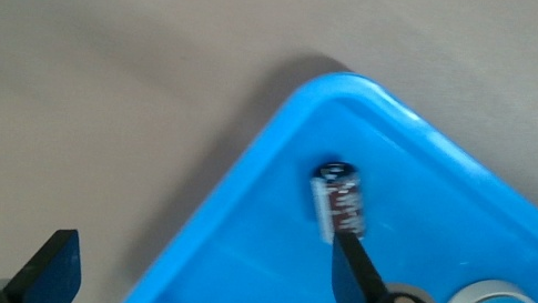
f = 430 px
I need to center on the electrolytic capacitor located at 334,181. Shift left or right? Right
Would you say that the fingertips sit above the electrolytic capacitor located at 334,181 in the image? No
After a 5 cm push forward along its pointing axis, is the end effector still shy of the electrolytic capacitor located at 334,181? Yes
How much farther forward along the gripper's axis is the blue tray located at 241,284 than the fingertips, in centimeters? Roughly 14.6 cm
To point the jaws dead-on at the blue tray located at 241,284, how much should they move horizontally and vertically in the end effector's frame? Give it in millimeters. Right by 16 mm, down by 93 mm
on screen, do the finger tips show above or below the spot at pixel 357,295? Above
